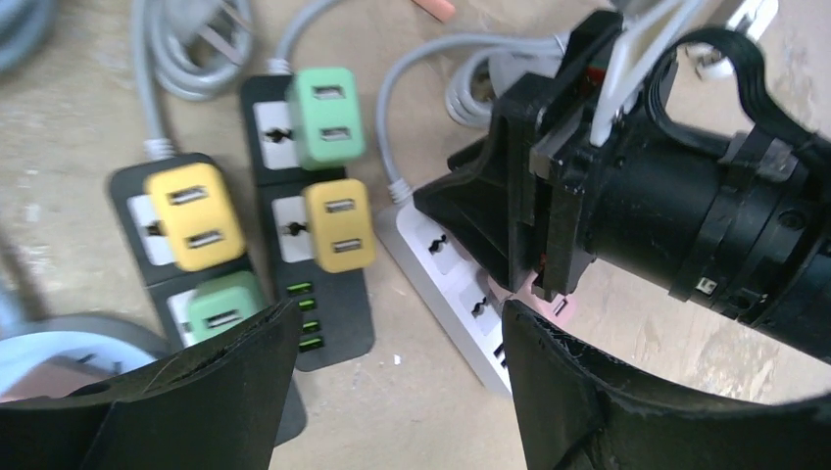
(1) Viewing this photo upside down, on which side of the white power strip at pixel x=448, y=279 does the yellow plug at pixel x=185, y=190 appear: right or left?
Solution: right
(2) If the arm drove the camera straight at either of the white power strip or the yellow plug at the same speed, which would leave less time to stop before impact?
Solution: the yellow plug
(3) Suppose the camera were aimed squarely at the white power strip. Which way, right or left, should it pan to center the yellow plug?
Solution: left
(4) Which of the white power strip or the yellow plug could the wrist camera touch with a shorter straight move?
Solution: the yellow plug
